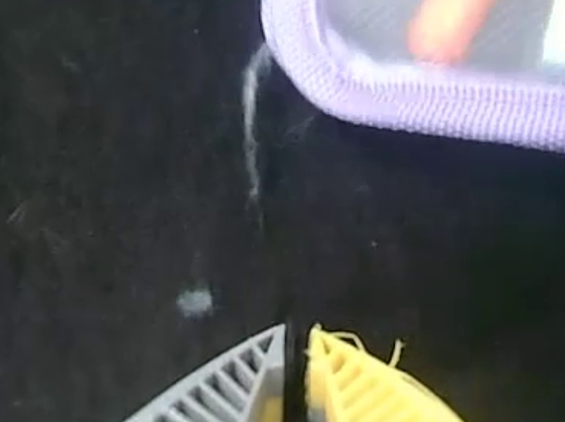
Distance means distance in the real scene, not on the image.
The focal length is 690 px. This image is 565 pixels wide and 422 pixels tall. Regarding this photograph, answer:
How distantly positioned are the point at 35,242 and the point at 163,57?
0.04 metres

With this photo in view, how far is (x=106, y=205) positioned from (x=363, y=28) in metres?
0.06

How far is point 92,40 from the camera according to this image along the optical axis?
14.6 cm

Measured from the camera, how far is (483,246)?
12.9 centimetres

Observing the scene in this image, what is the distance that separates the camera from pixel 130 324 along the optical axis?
138mm

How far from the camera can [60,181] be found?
144 millimetres

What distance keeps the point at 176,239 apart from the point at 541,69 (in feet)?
0.25

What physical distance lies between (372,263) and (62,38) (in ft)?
0.26

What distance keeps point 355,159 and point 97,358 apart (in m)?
0.06

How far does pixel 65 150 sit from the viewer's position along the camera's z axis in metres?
0.14

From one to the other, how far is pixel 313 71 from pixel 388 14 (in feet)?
0.07

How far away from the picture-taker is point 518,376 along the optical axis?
0.12m

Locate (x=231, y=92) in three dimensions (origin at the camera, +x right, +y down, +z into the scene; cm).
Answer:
(-1.0, -2.4, 14.0)

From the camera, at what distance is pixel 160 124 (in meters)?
0.14

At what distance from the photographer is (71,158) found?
0.14 meters

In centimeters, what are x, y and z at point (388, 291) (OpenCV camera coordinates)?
(2.0, 1.5, 13.1)

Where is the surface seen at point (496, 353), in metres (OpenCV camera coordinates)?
(0.039, 0.026, 0.126)

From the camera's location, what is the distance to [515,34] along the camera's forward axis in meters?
0.13
